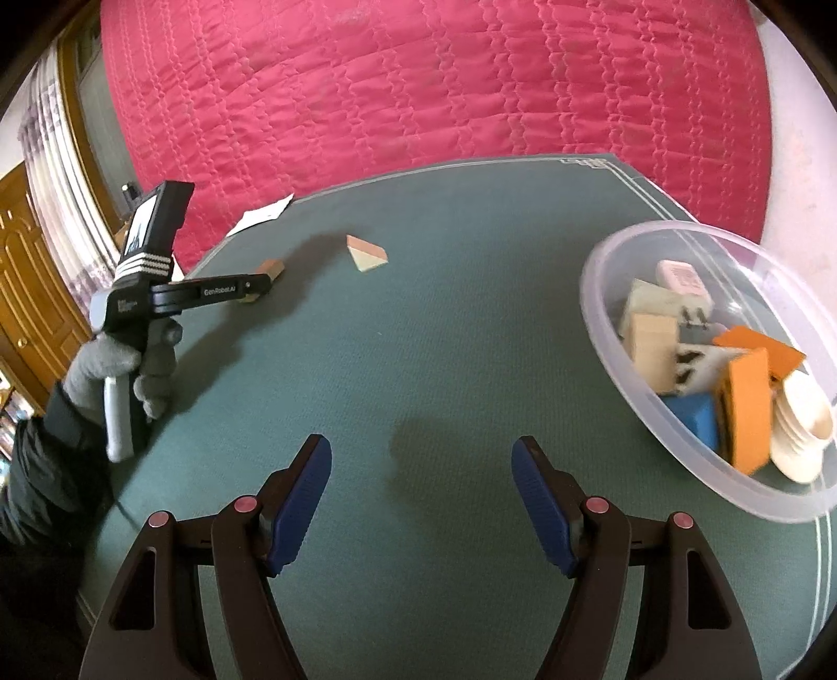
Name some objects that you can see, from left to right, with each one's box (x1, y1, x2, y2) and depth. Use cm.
1. white paper: [225, 194, 294, 237], 56.3 cm
2. triangular wooden block: [347, 235, 388, 272], 27.6 cm
3. beige wooden block: [625, 314, 678, 394], 12.9 cm

